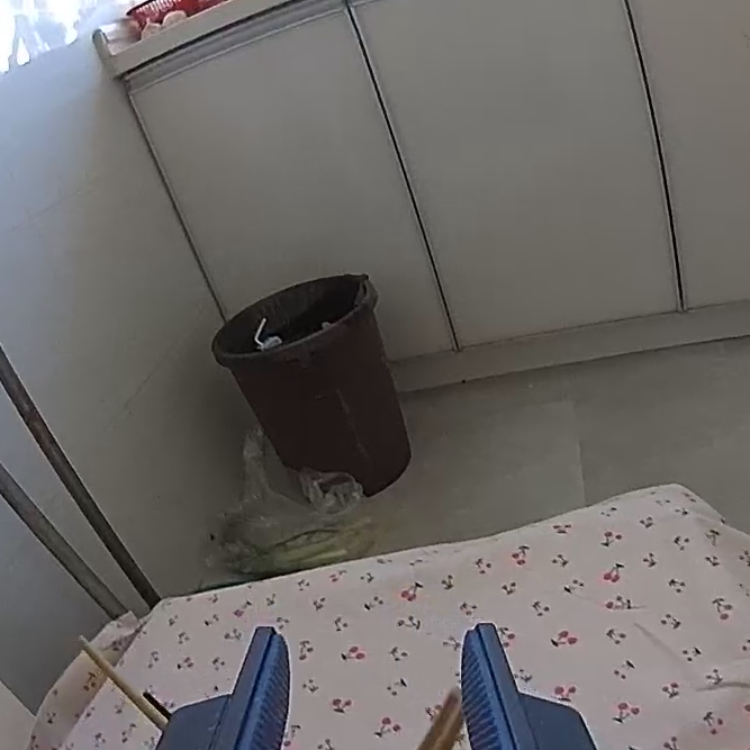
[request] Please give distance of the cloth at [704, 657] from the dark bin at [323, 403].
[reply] about 68.8 centimeters
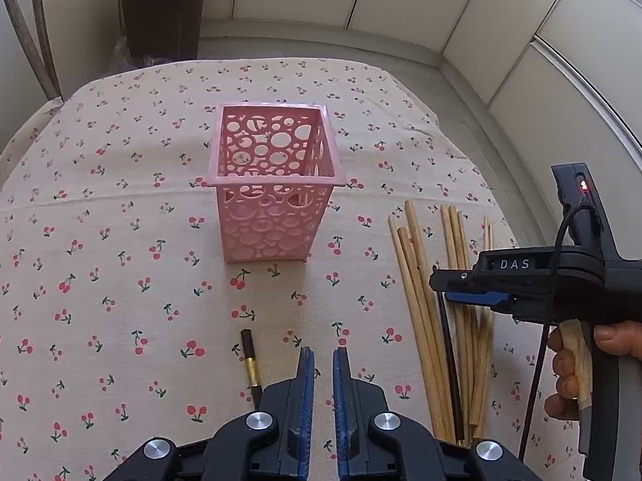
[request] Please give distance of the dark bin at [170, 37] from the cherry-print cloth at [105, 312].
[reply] about 80.8 centimeters
